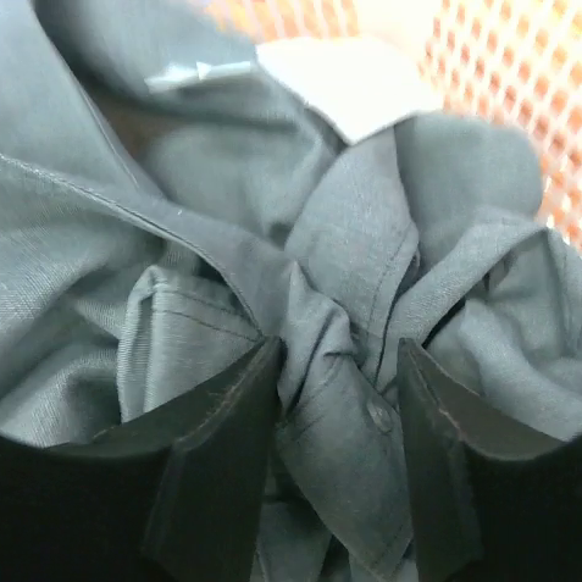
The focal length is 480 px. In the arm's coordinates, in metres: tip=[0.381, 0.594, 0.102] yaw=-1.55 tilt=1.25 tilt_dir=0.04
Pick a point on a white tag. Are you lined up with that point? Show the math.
White tag: at (358, 82)
Going straight down, the gripper lands at: (338, 349)
Gap right in the image ≈ 0.006 m
Gap up in the image ≈ 0.110 m
Image right, in the arm's axes = (cos(yaw), sin(yaw)) = (cos(-1.55), sin(-1.55)) = (0.021, -1.000)
Image up, in the arm's axes = (-sin(yaw), cos(yaw)) = (1.000, 0.021)
Move = gap right × image right + gap up × image up = 0.006 × (0.021, -1.000) + 0.110 × (1.000, 0.021) = (0.110, -0.004) m
New position = tip + move = (0.381, 0.594) + (0.110, -0.004) = (0.491, 0.590) m
Distance to move = √(0.110² + (-0.004)²) = 0.110 m
Lined up (within 0.02 m)? 0.110 ≥ 0.02, so no
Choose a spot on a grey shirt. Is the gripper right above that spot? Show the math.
Grey shirt: at (127, 277)
Going straight down, the gripper lands at: (338, 349)
Gap right in the image ≈ -0.064 m
Gap up in the image ≈ 0.019 m
Image right, in the arm's axes = (cos(yaw), sin(yaw)) = (cos(-1.55), sin(-1.55)) = (0.021, -1.000)
Image up, in the arm's axes = (-sin(yaw), cos(yaw)) = (1.000, 0.021)
Move = gap right × image right + gap up × image up = -0.064 × (0.021, -1.000) + 0.019 × (1.000, 0.021) = (0.018, 0.064) m
New position = tip + move = (0.381, 0.594) + (0.018, 0.064) = (0.399, 0.658) m
Distance to move = √(0.018² + 0.064²) = 0.066 m
Lined up (within 0.02 m)? 0.066 ≥ 0.02, so no
